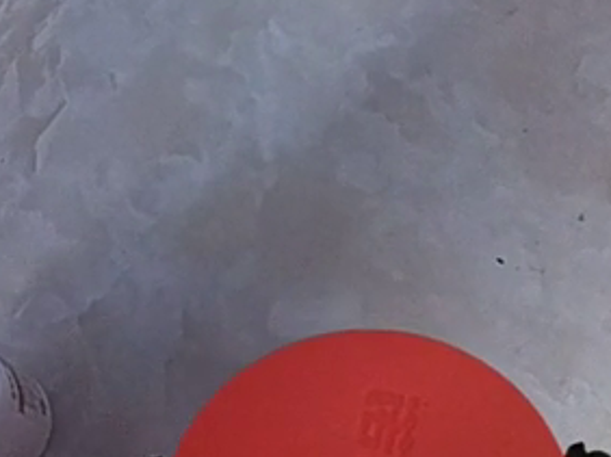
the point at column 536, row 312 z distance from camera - 0.209 m
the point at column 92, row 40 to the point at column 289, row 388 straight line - 0.193 m
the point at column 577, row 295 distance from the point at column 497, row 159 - 0.049 m
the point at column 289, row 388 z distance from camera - 0.092 m
